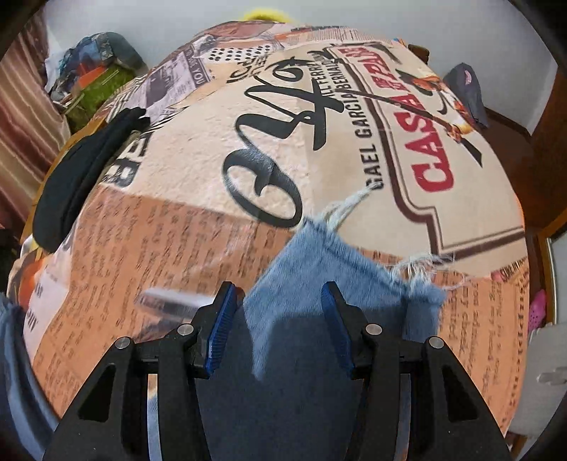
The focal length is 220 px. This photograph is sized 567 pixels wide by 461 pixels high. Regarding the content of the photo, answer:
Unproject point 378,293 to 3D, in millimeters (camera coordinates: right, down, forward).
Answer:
(61, 35, 119)

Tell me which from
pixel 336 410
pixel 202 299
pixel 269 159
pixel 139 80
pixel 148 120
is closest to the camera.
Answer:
pixel 336 410

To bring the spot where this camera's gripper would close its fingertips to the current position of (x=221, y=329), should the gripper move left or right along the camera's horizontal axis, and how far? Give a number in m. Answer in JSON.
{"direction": "left", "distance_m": 0.025}

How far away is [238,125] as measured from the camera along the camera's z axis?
0.545 feet

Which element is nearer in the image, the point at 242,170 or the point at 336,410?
the point at 336,410

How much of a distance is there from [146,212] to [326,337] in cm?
16.5

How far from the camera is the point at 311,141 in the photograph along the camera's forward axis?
153mm

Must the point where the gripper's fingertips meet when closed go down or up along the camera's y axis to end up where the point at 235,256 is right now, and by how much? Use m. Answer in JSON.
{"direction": "up", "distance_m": 0.023}

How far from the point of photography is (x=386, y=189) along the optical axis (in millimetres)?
141

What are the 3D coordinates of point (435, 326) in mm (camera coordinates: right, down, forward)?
(94, 54, 97)

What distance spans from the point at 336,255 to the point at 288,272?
31 millimetres

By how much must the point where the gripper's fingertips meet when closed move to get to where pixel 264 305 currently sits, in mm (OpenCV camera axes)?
(-8, 4, -8)

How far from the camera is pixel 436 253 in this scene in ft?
0.412

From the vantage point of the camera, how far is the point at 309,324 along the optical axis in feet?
0.379

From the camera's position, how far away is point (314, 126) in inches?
6.10

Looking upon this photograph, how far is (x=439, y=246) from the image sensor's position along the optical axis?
12.6 centimetres

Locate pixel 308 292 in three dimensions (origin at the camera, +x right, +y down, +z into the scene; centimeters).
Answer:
(1.8, 3.3, 12.3)

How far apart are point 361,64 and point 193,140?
0.201 meters

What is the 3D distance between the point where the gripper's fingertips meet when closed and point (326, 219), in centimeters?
5.9

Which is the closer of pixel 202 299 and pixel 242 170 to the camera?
pixel 202 299

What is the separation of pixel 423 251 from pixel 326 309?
8.4 centimetres

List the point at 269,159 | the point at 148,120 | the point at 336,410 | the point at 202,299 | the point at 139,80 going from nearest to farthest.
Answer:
1. the point at 336,410
2. the point at 202,299
3. the point at 269,159
4. the point at 148,120
5. the point at 139,80

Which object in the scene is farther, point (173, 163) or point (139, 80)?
point (139, 80)

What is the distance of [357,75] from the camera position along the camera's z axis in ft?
0.556

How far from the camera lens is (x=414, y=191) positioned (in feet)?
0.450

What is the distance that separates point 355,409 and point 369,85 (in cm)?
26.0

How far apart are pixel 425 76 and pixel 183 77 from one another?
438mm
